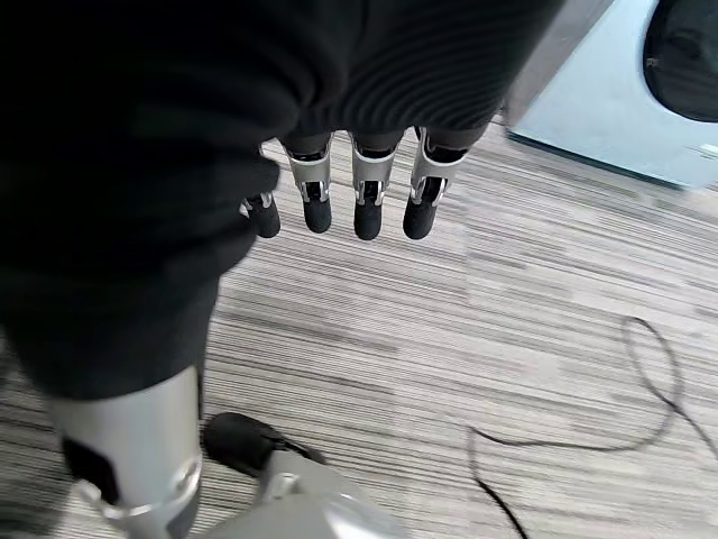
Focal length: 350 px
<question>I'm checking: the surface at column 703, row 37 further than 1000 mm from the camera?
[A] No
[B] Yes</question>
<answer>[A] No</answer>
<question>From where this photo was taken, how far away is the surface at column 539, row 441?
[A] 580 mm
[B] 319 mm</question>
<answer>[A] 580 mm</answer>
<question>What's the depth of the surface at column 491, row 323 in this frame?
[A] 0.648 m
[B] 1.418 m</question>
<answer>[A] 0.648 m</answer>
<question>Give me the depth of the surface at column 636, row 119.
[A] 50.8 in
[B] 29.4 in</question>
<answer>[B] 29.4 in</answer>
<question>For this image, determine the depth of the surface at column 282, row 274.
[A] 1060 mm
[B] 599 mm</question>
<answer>[B] 599 mm</answer>
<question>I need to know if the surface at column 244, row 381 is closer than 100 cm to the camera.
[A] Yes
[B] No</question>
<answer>[A] Yes</answer>
